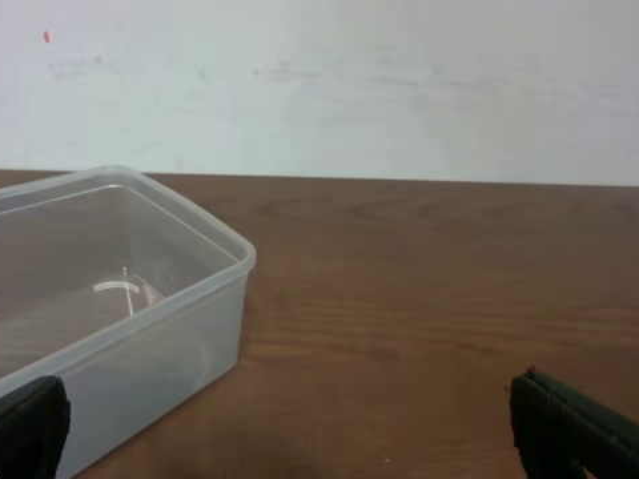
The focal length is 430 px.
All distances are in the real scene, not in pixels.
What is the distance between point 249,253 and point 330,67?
0.362 metres

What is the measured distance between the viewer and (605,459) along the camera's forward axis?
69 mm

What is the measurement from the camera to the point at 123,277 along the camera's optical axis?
385 mm

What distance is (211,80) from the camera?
1.717ft

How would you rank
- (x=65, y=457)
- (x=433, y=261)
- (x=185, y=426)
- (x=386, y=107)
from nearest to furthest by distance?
(x=65, y=457), (x=185, y=426), (x=433, y=261), (x=386, y=107)

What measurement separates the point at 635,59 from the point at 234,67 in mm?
569

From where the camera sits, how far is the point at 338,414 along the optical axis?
28.7 cm

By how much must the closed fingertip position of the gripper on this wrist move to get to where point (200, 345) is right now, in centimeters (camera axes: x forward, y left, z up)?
(16.3, 6.8, -3.0)

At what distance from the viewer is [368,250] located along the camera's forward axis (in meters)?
0.469

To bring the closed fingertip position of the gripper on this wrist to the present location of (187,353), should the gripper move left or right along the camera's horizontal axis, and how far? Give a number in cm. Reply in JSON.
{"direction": "left", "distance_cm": 7.4}

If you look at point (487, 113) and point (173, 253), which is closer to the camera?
point (173, 253)

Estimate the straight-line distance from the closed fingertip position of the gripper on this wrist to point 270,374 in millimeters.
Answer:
226

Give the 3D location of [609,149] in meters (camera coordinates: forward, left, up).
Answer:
(0.705, -0.464, 0.144)

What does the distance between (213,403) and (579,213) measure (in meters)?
0.571

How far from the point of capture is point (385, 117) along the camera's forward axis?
59.5 cm

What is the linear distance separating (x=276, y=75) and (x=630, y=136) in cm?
57.3

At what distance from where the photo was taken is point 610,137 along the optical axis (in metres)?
0.693

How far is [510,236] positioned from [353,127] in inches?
9.69

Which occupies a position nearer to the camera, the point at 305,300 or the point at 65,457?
the point at 65,457

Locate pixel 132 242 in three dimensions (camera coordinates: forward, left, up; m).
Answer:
(0.379, 0.167, -0.003)

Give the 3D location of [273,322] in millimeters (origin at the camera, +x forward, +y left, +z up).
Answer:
(355, 38, -68)

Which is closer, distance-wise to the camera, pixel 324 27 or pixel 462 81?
pixel 324 27

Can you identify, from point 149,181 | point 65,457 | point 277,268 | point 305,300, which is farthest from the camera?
point 277,268

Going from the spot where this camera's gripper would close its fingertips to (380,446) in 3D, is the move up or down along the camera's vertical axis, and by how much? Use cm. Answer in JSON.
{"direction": "down", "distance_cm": 9.5}

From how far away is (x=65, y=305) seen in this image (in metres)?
0.343

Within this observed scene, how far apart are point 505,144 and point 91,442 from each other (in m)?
0.643

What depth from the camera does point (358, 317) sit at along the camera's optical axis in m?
0.374
